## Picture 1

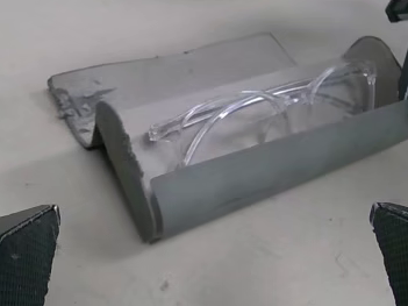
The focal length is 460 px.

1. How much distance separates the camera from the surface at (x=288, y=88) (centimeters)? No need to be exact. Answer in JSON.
{"result_cm": 25}
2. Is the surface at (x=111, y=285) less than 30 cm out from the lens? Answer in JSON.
{"result": true}
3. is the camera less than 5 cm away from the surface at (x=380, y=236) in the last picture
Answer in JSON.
{"result": false}
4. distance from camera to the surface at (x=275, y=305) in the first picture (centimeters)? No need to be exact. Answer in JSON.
{"result_cm": 16}
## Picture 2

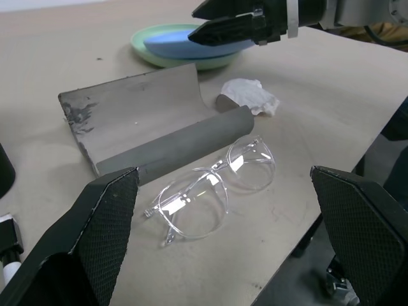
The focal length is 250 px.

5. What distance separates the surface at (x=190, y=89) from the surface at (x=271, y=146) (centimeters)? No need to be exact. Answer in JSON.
{"result_cm": 12}
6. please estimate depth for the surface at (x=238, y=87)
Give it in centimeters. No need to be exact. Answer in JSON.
{"result_cm": 28}
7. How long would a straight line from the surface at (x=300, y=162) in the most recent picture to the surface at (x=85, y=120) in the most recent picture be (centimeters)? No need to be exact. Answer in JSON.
{"result_cm": 21}
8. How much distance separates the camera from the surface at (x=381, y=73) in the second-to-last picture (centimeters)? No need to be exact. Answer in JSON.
{"result_cm": 27}
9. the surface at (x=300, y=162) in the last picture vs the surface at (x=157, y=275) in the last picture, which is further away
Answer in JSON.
{"result": "surface at (x=300, y=162) in the last picture"}
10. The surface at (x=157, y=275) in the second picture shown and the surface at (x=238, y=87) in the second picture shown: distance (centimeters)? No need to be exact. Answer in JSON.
{"result_cm": 21}
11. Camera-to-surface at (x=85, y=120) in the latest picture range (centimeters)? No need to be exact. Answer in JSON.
{"result_cm": 23}
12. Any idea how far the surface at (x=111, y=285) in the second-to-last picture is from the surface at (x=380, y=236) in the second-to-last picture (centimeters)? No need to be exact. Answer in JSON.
{"result_cm": 9}
